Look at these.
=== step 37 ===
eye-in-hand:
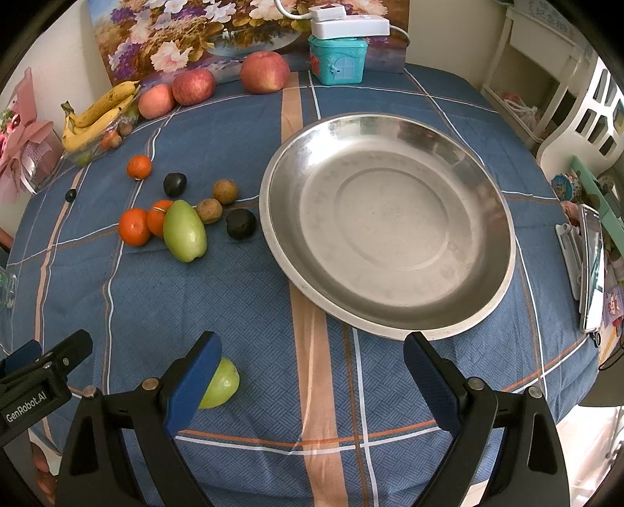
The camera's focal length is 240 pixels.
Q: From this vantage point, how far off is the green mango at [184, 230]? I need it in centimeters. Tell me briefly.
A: Maybe 17.5 centimetres.
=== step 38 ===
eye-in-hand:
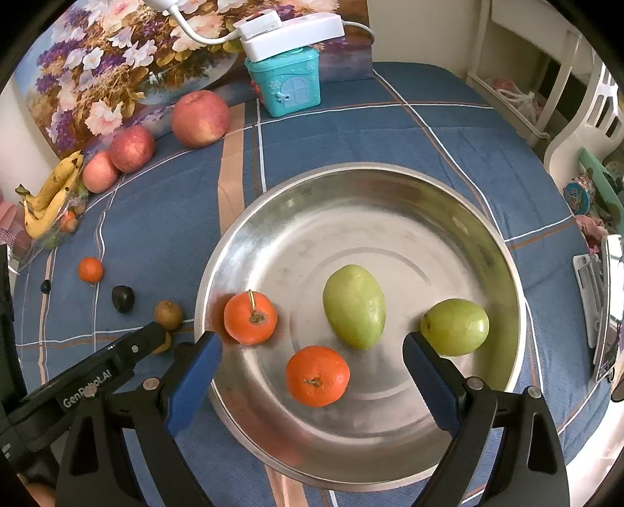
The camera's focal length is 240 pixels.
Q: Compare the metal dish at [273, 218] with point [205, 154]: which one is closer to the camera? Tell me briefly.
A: That's the metal dish at [273, 218].
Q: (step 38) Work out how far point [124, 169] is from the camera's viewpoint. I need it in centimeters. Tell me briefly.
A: I'd estimate 25.5 centimetres.
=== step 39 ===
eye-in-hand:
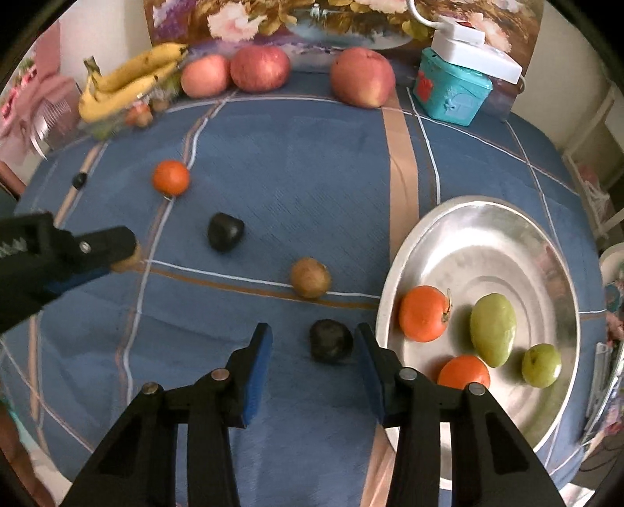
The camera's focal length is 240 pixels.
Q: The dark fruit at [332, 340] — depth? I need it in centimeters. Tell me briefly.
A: It's about 13.9 centimetres away.
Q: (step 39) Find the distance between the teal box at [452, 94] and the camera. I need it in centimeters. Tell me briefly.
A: It's about 18.7 centimetres away.
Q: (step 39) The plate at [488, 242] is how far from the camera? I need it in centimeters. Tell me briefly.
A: 17.2 centimetres or so.
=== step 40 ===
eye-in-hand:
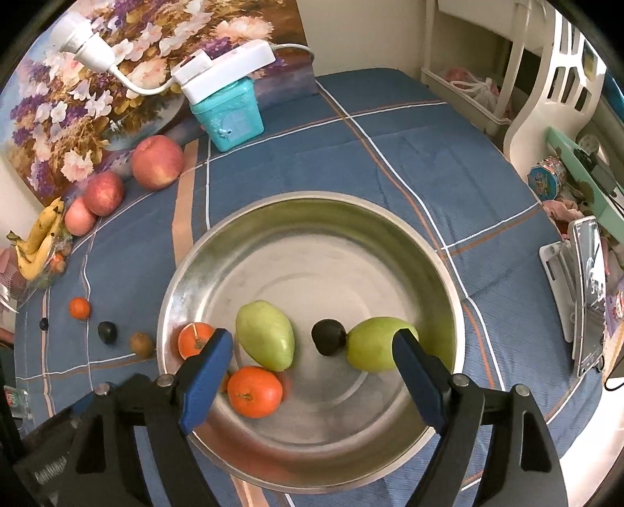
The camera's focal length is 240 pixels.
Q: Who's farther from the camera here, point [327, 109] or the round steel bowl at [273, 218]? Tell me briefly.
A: Point [327, 109] sits farther back.
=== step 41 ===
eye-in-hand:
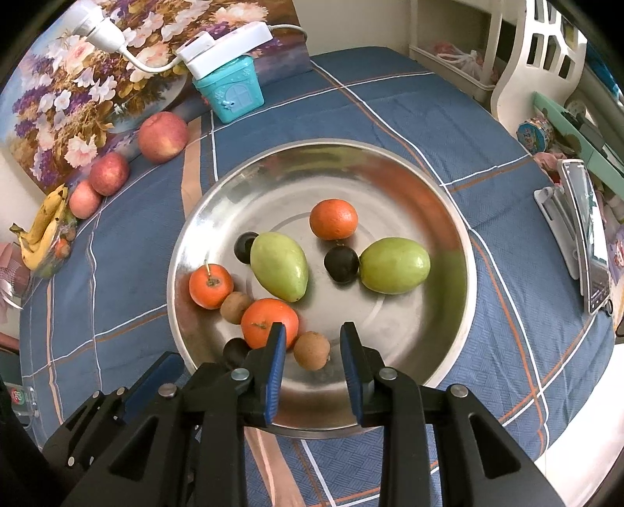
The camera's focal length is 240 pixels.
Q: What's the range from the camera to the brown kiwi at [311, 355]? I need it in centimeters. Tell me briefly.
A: Roughly 14.8 centimetres from the viewpoint.
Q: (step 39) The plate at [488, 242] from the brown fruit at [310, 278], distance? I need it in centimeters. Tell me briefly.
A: I get 16.5 centimetres.
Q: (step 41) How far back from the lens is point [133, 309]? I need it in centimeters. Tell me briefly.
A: Around 20.9 centimetres.
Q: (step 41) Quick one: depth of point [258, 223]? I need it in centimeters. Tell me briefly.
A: The camera is 21.4 centimetres from point [258, 223].
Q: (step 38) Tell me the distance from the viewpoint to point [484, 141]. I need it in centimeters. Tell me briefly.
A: 21.8 centimetres.
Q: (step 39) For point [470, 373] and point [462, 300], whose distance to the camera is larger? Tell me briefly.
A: The more distant is point [462, 300].
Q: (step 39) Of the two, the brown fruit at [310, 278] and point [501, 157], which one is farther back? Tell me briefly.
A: Point [501, 157] is deeper.
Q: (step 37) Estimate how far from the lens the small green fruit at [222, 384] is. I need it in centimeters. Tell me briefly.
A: Around 13.9 centimetres.
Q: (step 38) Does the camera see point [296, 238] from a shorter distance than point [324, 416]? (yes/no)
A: no
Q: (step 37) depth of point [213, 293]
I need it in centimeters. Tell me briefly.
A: Approximately 18.8 centimetres.
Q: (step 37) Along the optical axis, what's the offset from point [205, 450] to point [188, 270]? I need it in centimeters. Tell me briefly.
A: 5.8 centimetres more distance.
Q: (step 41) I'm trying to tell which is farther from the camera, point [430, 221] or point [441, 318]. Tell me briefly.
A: That would be point [430, 221].
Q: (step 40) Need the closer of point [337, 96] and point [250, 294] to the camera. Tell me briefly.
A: Point [250, 294].
